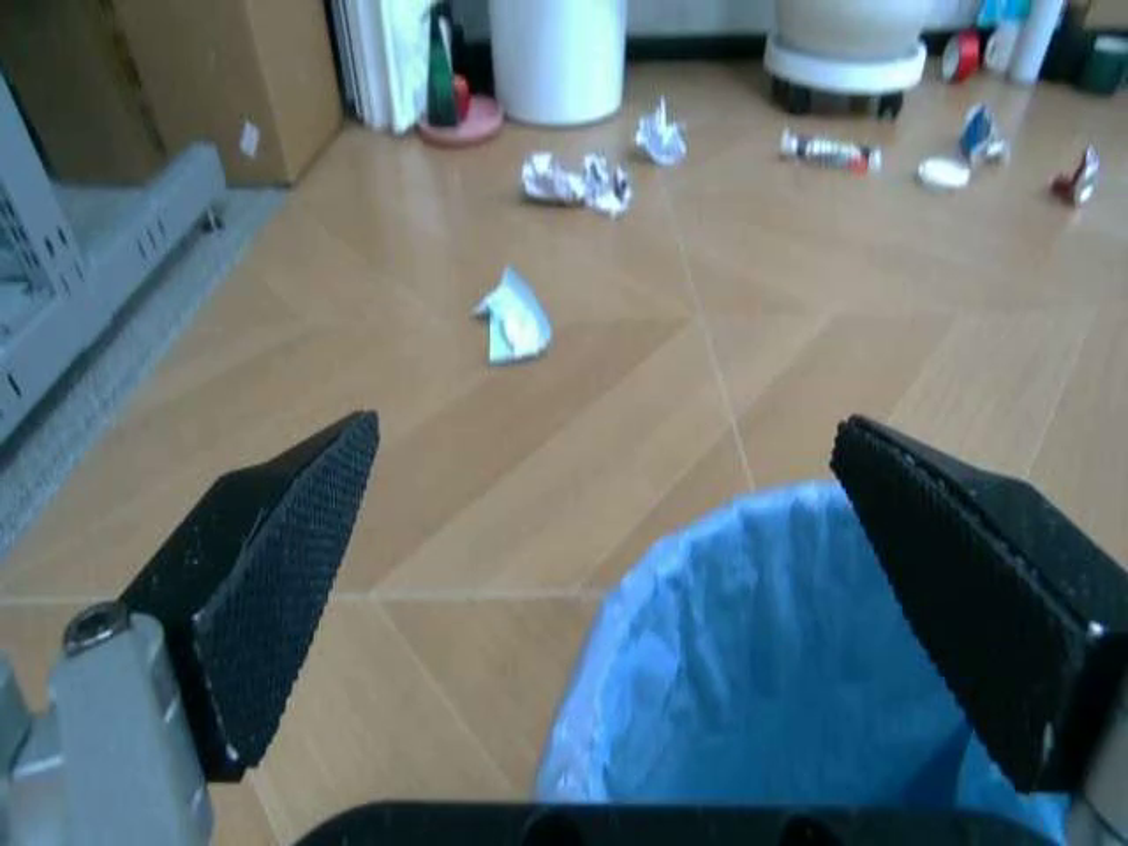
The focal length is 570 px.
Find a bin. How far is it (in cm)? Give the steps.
Pixel: (557, 48)
Edge pixels: (494, 63), (623, 63)
Span in pixels = 623 - 494 = 129 px
Actual span ≈ 31.1 cm
Distance = focal length × actual span / span in pixels = 570 × 31.1 / 129 = 137.4 cm
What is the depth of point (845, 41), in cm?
129.7
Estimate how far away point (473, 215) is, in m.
1.058
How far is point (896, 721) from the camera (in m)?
0.285
